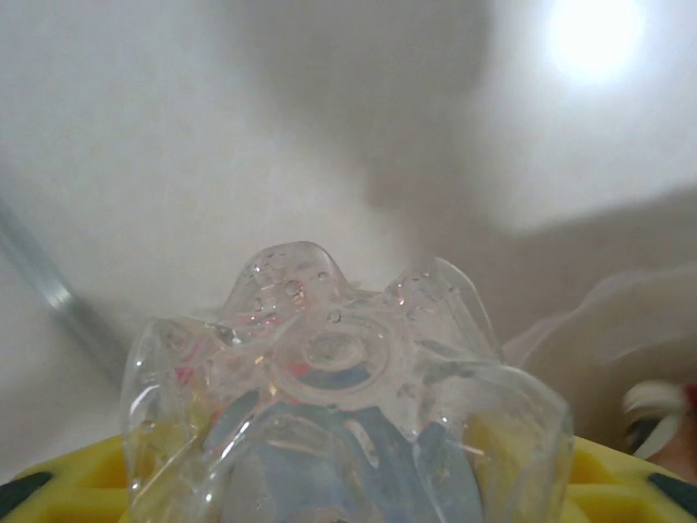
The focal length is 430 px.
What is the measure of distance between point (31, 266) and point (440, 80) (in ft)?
2.510

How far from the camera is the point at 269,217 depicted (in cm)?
50.0

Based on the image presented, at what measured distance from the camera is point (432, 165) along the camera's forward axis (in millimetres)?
397

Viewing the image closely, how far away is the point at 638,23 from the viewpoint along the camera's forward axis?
29.3cm

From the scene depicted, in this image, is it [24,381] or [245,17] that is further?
[24,381]

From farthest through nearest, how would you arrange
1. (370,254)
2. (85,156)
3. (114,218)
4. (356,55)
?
(114,218)
(85,156)
(370,254)
(356,55)

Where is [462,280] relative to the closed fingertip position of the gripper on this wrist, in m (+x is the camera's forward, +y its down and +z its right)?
(0.362, -0.020, 0.120)

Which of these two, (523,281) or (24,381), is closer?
(523,281)

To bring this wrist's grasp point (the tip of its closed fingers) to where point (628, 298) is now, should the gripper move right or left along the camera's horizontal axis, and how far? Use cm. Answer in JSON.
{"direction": "right", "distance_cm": 19.8}

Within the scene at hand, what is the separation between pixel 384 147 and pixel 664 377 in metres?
0.293

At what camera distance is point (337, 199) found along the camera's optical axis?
1.490 ft

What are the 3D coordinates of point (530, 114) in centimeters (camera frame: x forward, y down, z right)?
(34.6, -12.2, 14.8)

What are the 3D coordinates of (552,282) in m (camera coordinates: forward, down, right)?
(0.419, 0.017, 0.201)

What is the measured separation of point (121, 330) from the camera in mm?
775

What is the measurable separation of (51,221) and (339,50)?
561 mm

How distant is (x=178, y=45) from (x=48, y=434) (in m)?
0.694

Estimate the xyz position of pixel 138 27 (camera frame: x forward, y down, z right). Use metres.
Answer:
(0.427, -0.239, -0.211)

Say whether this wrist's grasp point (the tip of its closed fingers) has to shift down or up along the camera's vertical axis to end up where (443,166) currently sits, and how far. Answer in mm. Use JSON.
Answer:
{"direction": "up", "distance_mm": 127}

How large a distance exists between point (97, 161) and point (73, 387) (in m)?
0.461

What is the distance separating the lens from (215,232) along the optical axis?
0.547 m

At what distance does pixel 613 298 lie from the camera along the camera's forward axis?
301mm

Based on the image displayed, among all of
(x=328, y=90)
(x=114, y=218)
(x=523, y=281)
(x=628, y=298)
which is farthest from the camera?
(x=114, y=218)

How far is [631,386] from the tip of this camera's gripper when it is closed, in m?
0.309

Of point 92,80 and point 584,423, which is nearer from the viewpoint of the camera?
point 584,423

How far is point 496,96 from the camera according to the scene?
34.7cm

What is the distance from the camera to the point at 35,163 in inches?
23.89

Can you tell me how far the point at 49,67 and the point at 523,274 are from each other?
0.584 meters
